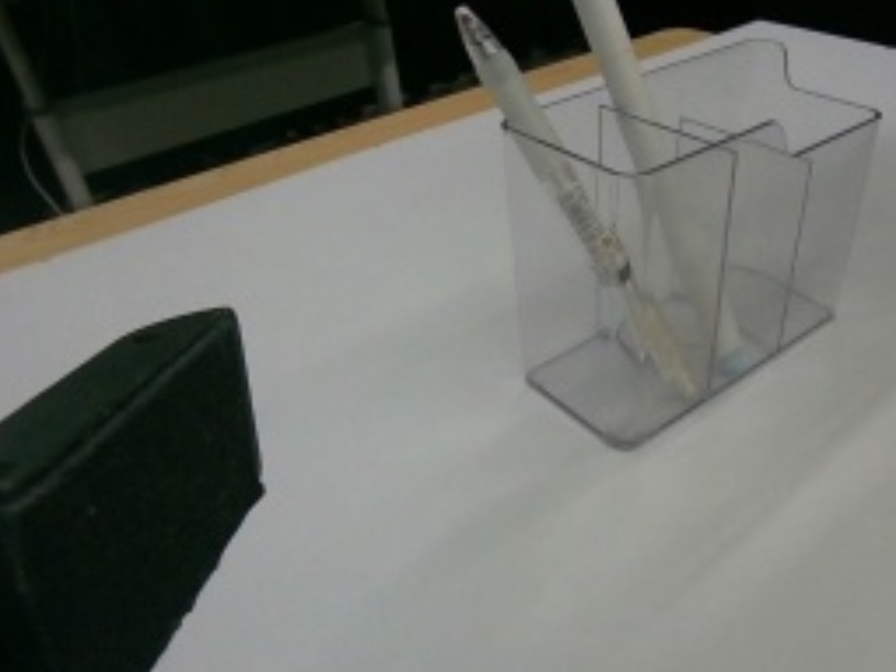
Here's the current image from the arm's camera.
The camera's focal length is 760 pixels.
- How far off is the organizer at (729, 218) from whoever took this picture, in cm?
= 23.2
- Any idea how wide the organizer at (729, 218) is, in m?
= 0.132
